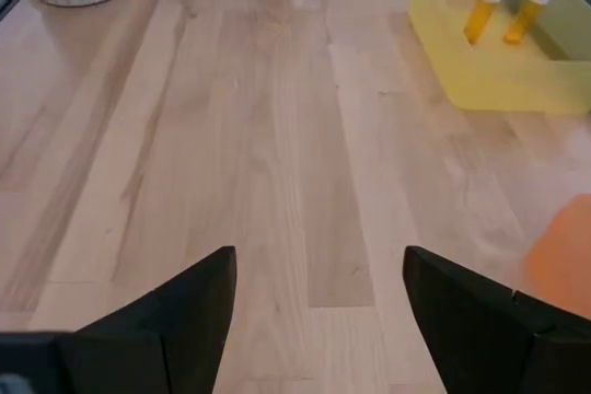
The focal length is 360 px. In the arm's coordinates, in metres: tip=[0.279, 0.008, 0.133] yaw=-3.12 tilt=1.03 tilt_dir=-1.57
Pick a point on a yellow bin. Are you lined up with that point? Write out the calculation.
Yellow bin: at (554, 74)
Spot straight below the gripper: (292, 371)
Offset right in the picture ≈ 0.265 m
Offset up in the picture ≈ 0.268 m
Picture right, in the arm's axes = (cos(yaw), sin(yaw)) = (cos(-3.12), sin(-3.12)) = (-1.000, -0.022)
Picture up, in the arm's axes = (-sin(yaw), cos(yaw)) = (0.022, -1.000)
Move = offset right × picture right + offset up × picture up = 0.265 × (-1.000, -0.022) + 0.268 × (0.022, -1.000) = (-0.259, -0.274) m
Goal = tip + move = (0.279, 0.008) + (-0.259, -0.274) = (0.020, -0.266) m
Distance to move = √((-0.259)² + (-0.274)²) = 0.377 m
Lined up (within 0.02 m)? 0.377 ≥ 0.02, so no
